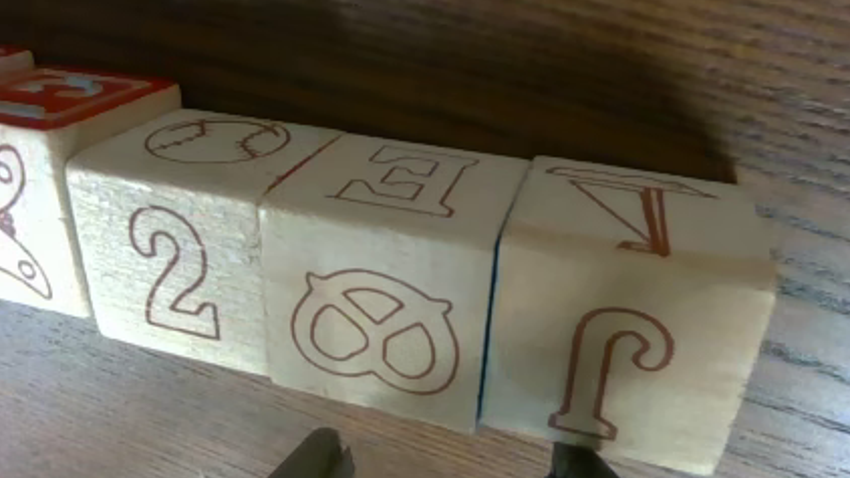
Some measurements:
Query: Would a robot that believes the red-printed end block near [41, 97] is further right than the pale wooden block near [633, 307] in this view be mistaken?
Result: yes
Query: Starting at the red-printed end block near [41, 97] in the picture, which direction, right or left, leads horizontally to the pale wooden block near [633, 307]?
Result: right
